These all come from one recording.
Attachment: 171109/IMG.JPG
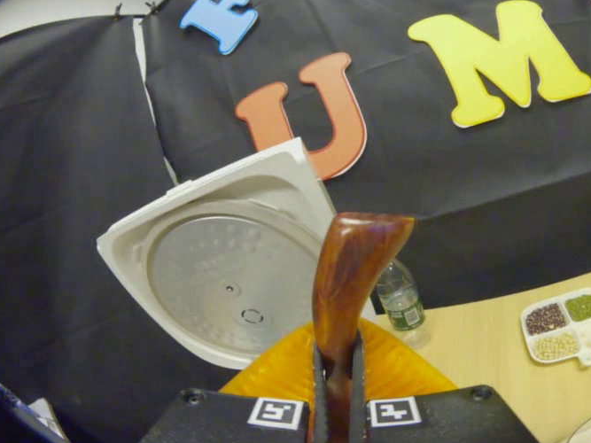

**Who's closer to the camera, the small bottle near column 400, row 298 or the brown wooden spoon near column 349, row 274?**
brown wooden spoon

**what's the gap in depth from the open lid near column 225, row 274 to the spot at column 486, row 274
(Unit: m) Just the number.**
0.290

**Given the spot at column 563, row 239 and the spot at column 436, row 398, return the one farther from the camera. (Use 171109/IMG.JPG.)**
spot at column 563, row 239

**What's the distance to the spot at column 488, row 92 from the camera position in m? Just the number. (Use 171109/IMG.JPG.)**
0.404

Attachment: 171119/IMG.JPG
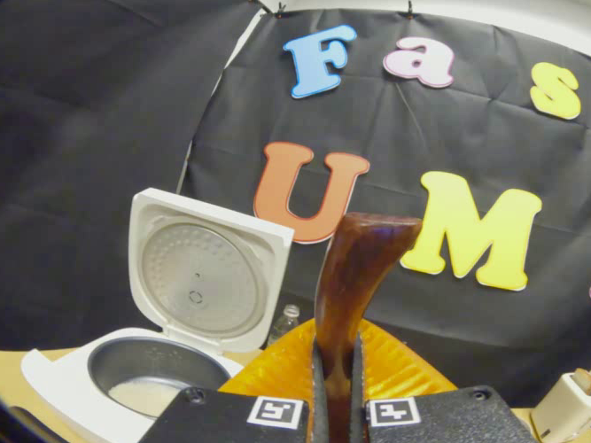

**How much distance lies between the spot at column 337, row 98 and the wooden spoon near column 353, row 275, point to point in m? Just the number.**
0.829

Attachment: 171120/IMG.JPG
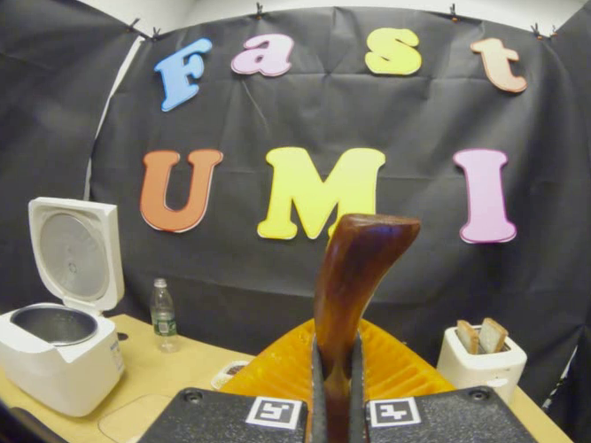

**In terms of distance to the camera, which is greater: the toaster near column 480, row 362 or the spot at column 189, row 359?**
spot at column 189, row 359

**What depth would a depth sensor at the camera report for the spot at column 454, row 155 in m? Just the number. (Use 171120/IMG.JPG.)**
0.689

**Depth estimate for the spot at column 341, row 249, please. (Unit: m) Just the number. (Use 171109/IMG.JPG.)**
0.097

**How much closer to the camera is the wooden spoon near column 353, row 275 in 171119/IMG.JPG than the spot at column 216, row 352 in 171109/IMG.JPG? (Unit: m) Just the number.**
0.155

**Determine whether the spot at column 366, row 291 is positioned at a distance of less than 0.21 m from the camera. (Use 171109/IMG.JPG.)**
yes

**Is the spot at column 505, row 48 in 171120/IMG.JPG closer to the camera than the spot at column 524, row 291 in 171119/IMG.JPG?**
no

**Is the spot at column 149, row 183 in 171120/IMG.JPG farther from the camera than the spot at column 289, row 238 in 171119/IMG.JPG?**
yes

